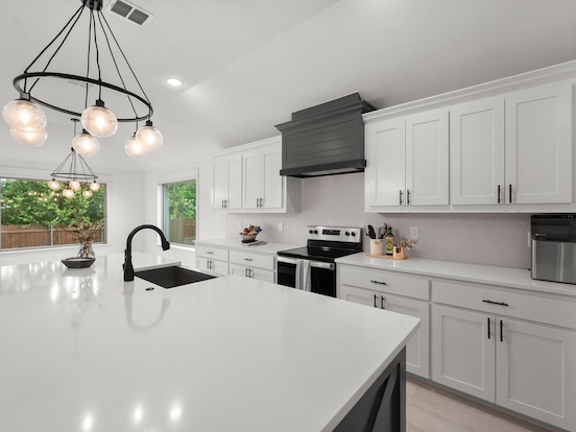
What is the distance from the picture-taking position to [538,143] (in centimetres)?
196

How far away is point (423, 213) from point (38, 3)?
140 inches

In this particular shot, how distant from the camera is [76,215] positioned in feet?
20.3

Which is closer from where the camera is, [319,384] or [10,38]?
[319,384]

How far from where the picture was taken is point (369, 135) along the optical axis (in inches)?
111

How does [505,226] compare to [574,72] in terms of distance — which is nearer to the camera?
[574,72]

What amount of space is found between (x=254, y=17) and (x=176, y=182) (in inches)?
174

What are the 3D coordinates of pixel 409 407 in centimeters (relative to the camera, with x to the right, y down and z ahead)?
(87, 137, 209)

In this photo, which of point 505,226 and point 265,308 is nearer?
point 265,308

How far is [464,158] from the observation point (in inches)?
88.7

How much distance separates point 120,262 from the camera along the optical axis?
2.62 metres

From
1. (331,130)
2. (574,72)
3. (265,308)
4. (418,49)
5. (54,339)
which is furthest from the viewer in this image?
(331,130)

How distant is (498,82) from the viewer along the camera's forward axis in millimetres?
2078

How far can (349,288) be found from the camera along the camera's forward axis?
2645 mm

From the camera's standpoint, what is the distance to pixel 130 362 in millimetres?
875

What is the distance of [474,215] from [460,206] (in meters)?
0.35

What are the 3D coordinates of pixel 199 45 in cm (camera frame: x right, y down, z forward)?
(-80, -155, 268)

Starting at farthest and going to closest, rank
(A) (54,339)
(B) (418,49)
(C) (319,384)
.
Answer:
1. (B) (418,49)
2. (A) (54,339)
3. (C) (319,384)

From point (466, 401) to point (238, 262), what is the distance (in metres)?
2.65

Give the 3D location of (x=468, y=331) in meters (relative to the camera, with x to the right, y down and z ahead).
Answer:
(1.27, 0.81, 2.05)

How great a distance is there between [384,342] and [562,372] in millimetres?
1567

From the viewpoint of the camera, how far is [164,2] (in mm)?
2155

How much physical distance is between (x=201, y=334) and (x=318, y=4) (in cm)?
229
